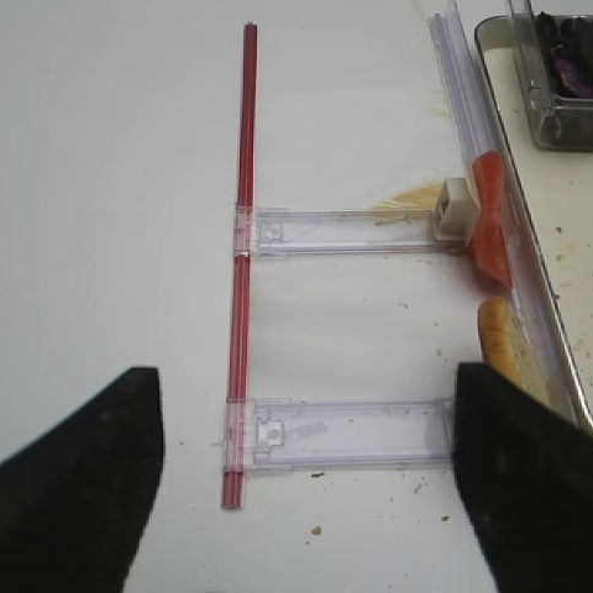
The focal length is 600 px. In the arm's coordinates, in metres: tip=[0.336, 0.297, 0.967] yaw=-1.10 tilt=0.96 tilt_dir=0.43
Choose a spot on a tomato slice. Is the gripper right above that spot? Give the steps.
Tomato slice: at (486, 246)
Where the gripper would land: (283, 567)
Gap right in the image ≈ 0.117 m
Gap up in the image ≈ 0.164 m
Image right, in the arm's axes = (cos(yaw), sin(yaw)) = (cos(-1.10), sin(-1.10)) = (0.454, -0.891)
Image up, in the arm's axes = (-sin(yaw), cos(yaw)) = (0.891, 0.454)
Move = gap right × image right + gap up × image up = 0.117 × (0.454, -0.891) + 0.164 × (0.891, 0.454) = (0.199, -0.030) m
Goal = tip + move = (0.336, 0.297) + (0.199, -0.030) = (0.535, 0.267) m
Length of the move = √(0.199² + (-0.030)²) = 0.201 m
Lined up (within 0.02 m)? 0.201 ≥ 0.02, so no
